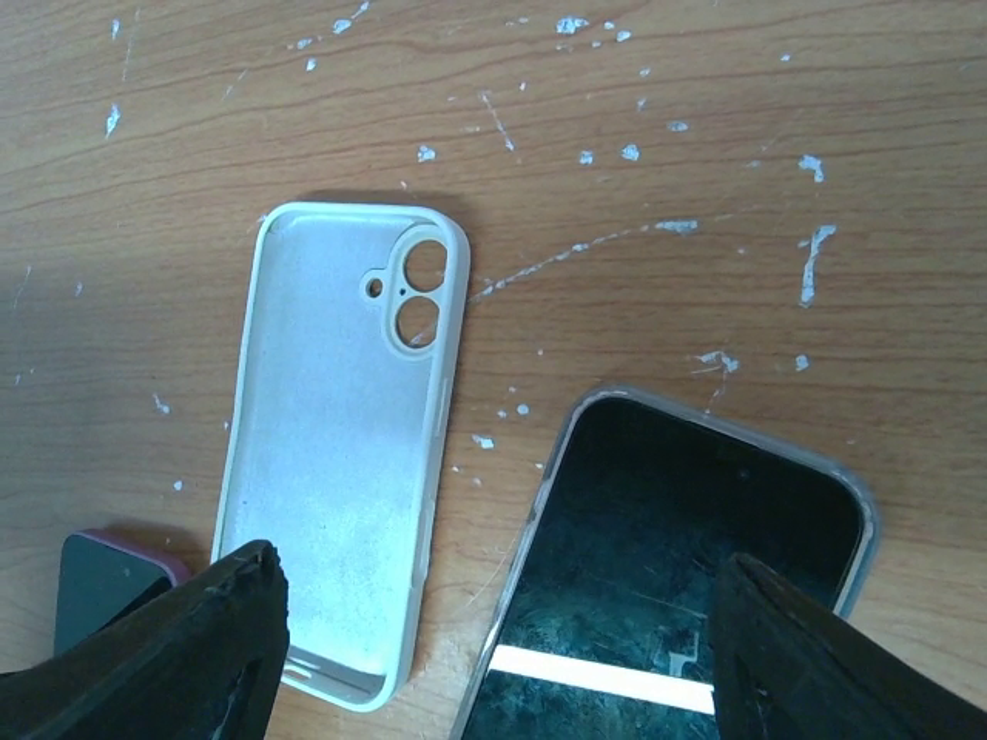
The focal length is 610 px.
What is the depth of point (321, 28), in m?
0.21
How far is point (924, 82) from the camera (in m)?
0.14
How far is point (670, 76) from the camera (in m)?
0.16
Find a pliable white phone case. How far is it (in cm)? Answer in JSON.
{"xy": [336, 438], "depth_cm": 19.7}
